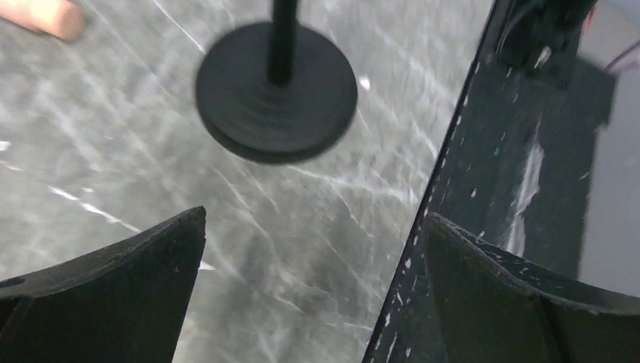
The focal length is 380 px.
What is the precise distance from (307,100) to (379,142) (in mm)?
61

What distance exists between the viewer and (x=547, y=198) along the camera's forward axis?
0.890 ft

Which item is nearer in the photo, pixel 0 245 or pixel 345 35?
pixel 0 245

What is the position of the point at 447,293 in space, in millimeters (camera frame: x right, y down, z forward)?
(41, 36, 119)

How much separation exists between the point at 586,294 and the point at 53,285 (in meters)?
0.106

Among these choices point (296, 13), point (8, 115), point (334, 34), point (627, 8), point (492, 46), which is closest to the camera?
point (296, 13)

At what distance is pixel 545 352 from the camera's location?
67mm

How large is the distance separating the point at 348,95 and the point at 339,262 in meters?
0.119

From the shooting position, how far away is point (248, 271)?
0.746 ft

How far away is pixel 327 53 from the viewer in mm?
280

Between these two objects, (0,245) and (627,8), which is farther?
(627,8)

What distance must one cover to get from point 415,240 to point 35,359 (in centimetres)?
21.6

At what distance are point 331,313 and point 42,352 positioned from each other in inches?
6.92

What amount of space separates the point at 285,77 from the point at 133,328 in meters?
0.190

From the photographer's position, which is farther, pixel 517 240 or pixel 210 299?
pixel 517 240

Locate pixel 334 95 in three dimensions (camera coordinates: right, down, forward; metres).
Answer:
(0.010, -0.062, 0.266)

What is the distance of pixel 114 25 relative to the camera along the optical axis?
0.904 feet

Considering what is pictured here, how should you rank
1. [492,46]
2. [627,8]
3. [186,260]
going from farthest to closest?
[627,8], [492,46], [186,260]

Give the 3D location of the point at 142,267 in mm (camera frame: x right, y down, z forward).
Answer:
(-47, 23, 100)

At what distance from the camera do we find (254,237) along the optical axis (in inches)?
9.26

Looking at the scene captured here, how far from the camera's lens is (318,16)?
12.10 inches

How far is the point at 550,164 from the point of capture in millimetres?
283

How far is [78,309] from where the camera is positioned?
2.96 inches
